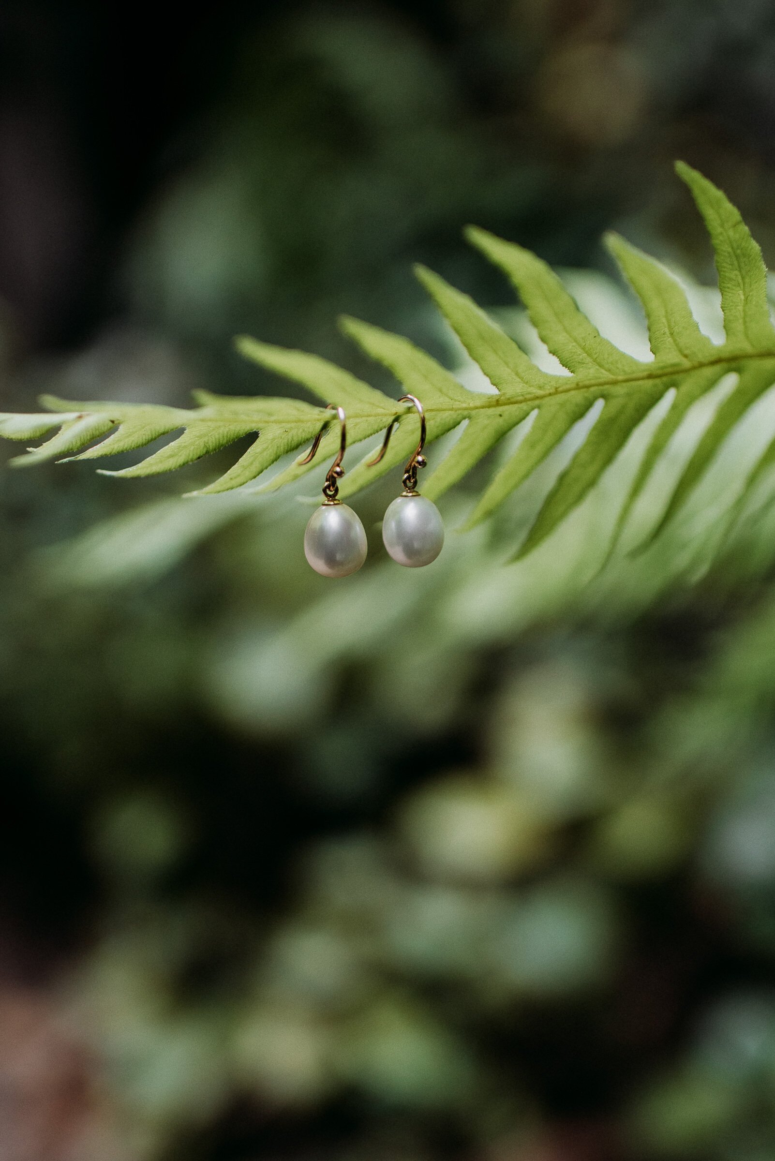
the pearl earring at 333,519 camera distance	142 mm.
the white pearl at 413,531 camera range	145 mm.
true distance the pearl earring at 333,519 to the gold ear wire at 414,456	14 mm.
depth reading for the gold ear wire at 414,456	148 mm.
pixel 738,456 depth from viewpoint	175 mm.
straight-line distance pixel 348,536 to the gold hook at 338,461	10 mm.
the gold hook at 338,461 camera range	144 mm.
